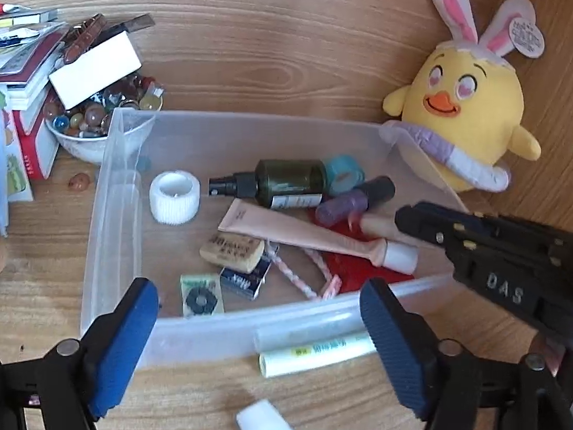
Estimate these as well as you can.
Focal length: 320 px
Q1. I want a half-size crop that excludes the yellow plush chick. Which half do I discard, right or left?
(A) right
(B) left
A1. A

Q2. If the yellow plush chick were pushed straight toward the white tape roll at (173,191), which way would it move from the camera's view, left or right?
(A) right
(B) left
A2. B

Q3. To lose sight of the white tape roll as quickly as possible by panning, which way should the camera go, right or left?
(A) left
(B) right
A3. B

